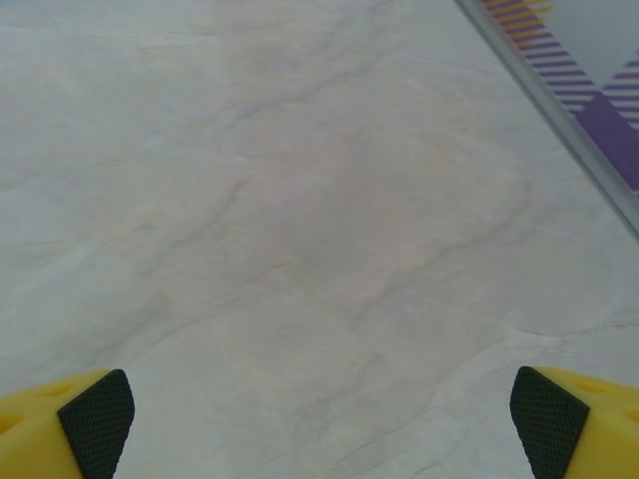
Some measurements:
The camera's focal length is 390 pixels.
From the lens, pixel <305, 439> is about 0.220 m away.
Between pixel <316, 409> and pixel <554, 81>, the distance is 0.342 m.
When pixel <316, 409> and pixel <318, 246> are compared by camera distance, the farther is pixel <318, 246>.
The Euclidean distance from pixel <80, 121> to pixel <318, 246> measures 0.205 m.
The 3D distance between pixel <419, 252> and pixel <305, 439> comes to 0.136 m.
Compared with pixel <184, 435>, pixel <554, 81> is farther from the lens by 0.127 m.
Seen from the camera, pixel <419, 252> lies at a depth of 0.264 m.
